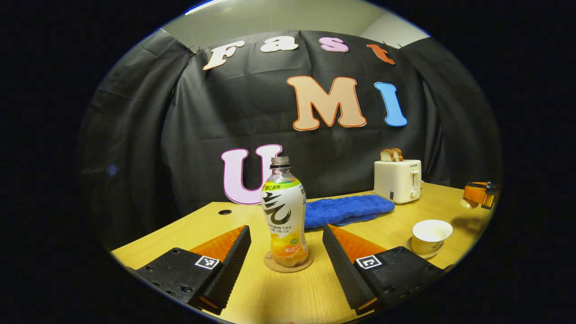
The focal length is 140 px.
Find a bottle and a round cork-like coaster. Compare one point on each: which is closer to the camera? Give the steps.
Bottle: at (282, 197), depth ~ 16.9 cm
Round cork-like coaster: at (279, 268), depth ~ 19.1 cm
Compare the depths: 16.9 < 19.1
Closer: bottle
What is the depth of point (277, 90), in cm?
61.4
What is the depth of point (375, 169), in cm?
56.8
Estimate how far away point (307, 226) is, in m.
0.34
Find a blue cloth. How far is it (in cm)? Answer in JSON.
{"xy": [339, 212], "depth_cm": 36.4}
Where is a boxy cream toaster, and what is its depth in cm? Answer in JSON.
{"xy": [397, 174], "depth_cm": 40.6}
